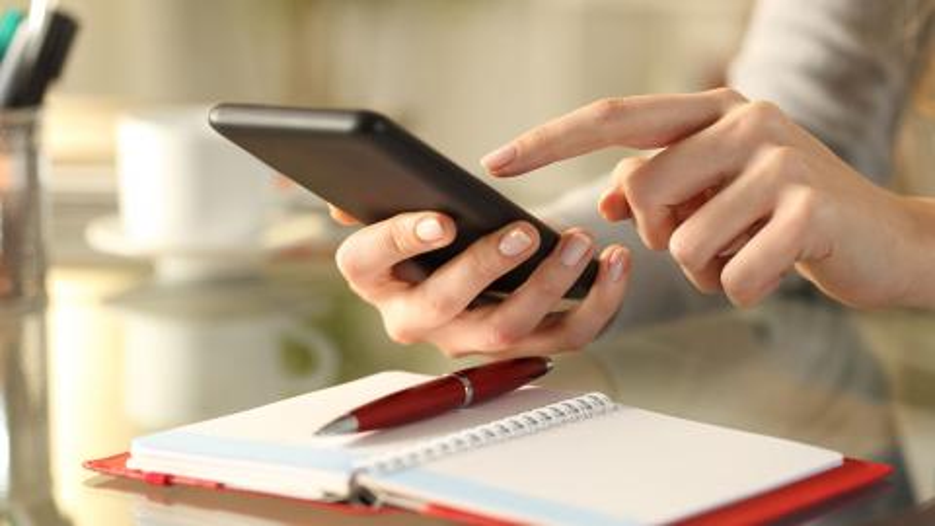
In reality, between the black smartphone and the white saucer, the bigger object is the black smartphone.
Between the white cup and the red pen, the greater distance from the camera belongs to the white cup.
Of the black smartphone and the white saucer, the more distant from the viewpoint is the white saucer.
